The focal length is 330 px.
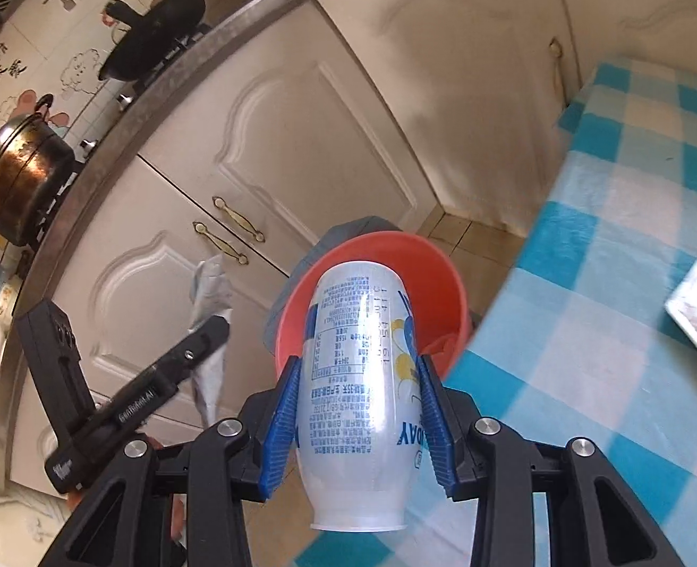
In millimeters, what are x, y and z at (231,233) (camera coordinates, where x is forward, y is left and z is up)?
(545, 206, 87)

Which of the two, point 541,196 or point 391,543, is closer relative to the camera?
point 391,543

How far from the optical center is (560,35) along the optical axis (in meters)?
0.247

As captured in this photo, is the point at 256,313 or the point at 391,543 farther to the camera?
the point at 256,313

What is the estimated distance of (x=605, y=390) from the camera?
0.115 meters

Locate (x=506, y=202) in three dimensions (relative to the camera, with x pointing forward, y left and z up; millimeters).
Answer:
(657, -351, 182)

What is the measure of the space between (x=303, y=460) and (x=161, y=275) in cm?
50.7

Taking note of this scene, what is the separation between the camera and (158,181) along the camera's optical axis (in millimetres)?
429

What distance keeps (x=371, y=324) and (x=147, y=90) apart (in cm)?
47.4

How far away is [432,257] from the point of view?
1.038 ft

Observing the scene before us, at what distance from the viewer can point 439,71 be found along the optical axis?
44.8 cm

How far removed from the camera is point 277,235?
608 mm

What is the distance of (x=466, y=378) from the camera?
0.160 m

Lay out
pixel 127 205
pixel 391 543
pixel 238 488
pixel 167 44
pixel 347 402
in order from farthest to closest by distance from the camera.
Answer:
1. pixel 167 44
2. pixel 127 205
3. pixel 391 543
4. pixel 347 402
5. pixel 238 488

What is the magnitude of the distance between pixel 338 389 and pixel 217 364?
0.473 ft

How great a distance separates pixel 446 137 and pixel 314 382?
64.1 cm

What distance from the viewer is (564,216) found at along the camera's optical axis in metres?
0.170

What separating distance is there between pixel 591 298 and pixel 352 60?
0.613 meters

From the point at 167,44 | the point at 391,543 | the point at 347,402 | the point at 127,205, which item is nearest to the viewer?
the point at 347,402

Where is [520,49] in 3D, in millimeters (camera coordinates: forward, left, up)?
(310, -226, 315)

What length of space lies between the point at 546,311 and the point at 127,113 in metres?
0.521

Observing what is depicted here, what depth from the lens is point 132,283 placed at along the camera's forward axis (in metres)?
0.461

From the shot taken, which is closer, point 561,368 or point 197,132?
point 561,368
